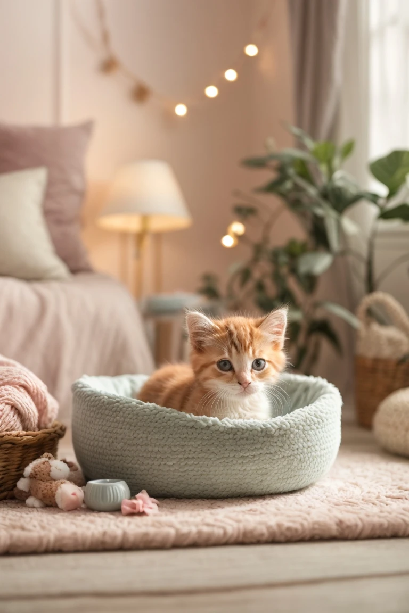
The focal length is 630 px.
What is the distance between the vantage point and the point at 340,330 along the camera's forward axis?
271 centimetres

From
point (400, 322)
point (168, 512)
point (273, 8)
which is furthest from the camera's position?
point (273, 8)

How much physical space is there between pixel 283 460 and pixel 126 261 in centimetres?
224

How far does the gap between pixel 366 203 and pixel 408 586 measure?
185 centimetres

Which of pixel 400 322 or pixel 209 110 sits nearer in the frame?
pixel 400 322

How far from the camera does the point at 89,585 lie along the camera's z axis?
93cm

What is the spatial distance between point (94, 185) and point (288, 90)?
1.09 m

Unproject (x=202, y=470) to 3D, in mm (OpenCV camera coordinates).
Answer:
(-4, 325, 1243)

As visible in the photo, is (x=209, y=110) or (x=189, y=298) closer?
(x=189, y=298)

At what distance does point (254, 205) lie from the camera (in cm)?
332

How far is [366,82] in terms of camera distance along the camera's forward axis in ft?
8.59

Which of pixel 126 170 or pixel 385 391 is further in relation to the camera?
pixel 126 170

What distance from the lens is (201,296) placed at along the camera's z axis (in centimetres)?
307

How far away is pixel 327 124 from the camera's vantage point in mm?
2660

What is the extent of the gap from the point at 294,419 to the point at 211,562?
0.36 m

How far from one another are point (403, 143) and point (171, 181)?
107 centimetres

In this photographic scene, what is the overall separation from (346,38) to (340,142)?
0.43 m

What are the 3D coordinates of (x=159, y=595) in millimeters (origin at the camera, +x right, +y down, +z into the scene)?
(-66, 421, 917)

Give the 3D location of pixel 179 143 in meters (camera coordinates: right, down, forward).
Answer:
(-0.13, -0.87, 3.38)

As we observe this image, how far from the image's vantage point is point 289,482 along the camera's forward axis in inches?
51.4

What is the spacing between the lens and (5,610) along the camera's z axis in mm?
863

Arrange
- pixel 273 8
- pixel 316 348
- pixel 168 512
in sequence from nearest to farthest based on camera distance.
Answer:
pixel 168 512, pixel 316 348, pixel 273 8

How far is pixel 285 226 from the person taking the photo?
312 cm
